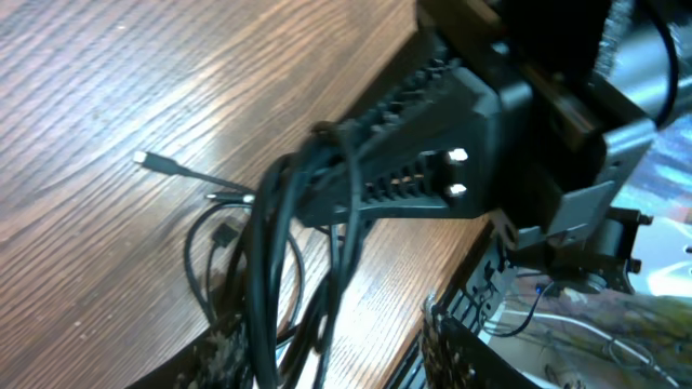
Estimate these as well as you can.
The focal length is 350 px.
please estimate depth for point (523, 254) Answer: 408 mm
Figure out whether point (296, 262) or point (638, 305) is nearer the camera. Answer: point (296, 262)
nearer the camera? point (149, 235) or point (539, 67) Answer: point (539, 67)
